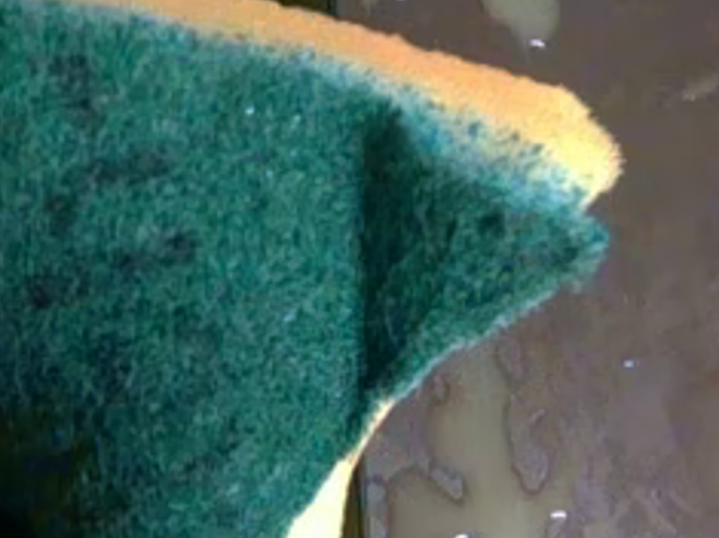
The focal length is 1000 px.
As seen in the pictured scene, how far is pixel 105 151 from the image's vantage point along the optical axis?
0.07 meters

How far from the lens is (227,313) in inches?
3.03

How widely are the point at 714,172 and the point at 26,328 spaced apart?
0.566 feet

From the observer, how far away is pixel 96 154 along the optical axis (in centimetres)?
7.5

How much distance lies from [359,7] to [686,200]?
2.93 inches

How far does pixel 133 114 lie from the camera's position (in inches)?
2.99

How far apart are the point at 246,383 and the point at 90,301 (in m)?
0.01

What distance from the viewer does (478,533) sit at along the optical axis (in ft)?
0.63

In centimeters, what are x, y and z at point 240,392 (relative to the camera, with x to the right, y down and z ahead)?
(-0.9, 1.0, 7.7)

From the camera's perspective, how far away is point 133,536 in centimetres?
7.3

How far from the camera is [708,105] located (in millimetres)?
219

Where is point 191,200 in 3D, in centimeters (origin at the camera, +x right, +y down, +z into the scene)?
(-1.3, -0.5, 7.7)

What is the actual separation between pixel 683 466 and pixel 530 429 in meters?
0.03

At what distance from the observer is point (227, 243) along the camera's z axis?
7.7cm

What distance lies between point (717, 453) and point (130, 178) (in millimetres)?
165

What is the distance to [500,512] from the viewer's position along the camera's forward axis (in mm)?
193

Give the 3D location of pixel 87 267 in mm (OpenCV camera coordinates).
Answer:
(-21, 0, 74)
